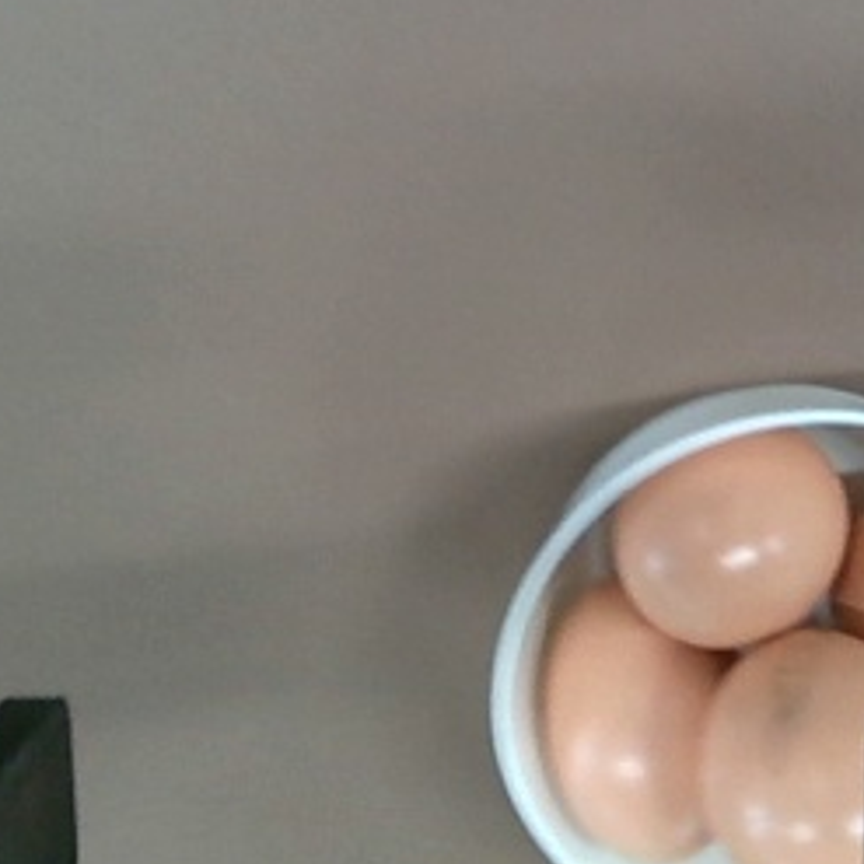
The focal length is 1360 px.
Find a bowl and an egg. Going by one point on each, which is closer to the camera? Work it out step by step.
Bowl: at (529, 627), depth ≈ 26.5 cm
Egg: at (732, 533), depth ≈ 24.1 cm
Compare the depths: 24.1 < 26.5
Closer: egg
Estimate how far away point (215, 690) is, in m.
0.300
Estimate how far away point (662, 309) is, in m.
0.280
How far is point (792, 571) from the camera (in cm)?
24.3
